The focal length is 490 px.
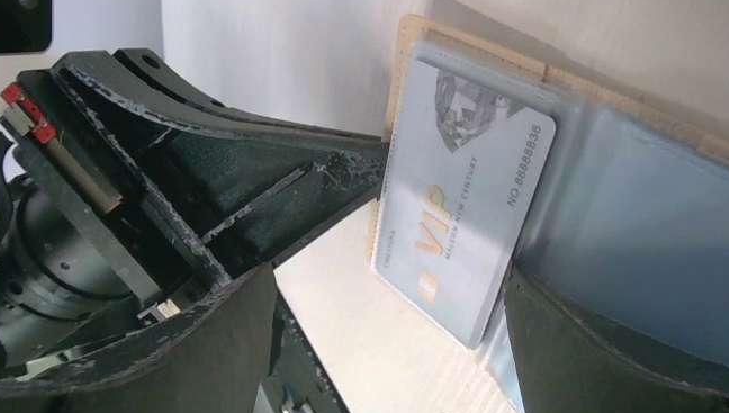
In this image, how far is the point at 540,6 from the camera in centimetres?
12.9

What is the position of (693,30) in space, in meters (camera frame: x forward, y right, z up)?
(0.097, 0.069, 0.037)

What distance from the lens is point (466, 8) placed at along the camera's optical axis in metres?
0.15

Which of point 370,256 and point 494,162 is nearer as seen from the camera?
point 494,162

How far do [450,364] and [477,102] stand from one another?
0.10 meters

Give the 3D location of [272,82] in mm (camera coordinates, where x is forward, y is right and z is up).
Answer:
(295, -54, 74)

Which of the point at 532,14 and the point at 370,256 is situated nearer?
the point at 532,14

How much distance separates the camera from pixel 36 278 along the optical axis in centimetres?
19.6

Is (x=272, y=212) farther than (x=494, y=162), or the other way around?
(x=272, y=212)

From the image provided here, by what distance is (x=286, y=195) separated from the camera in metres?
0.19

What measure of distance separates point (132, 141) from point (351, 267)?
118mm

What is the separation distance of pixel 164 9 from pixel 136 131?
378 millimetres

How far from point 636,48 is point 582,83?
1.6 cm

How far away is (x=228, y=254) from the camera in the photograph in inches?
7.35

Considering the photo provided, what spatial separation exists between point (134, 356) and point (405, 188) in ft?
0.38

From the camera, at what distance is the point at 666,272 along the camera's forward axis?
0.11 meters

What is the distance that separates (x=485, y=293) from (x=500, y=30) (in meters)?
0.08

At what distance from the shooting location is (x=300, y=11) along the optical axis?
249 mm

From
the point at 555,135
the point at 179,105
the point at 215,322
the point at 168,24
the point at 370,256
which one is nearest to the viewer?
the point at 215,322

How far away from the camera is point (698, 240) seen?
0.10 m

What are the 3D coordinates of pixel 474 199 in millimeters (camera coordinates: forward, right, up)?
(157, 36, 2)

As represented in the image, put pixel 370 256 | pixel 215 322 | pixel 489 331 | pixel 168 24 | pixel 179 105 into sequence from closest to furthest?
pixel 215 322
pixel 489 331
pixel 179 105
pixel 370 256
pixel 168 24

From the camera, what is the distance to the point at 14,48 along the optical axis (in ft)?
0.61
